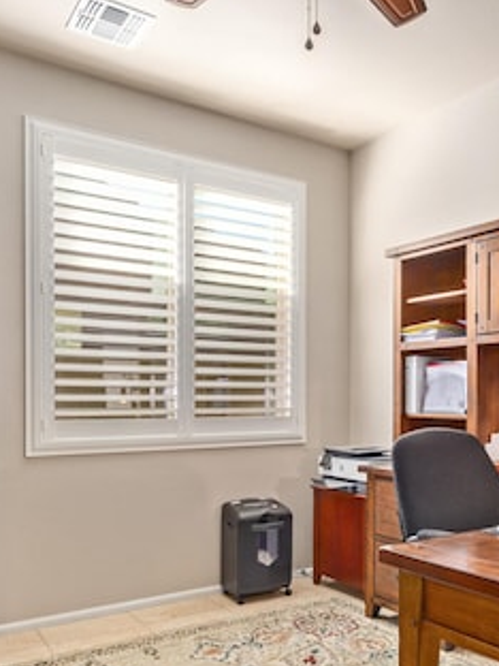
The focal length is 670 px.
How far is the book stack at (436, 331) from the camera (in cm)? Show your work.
Opposite edges: (400, 333), (464, 326)
Actual size ~ 35.4 cm
Size in pixels = sqrt((464 - 400)**2 + (333 - 326)**2) = 64 px
Depth = focal length * actual size / size in pixels = 670 * 35.4 / 64 = 370.6 cm
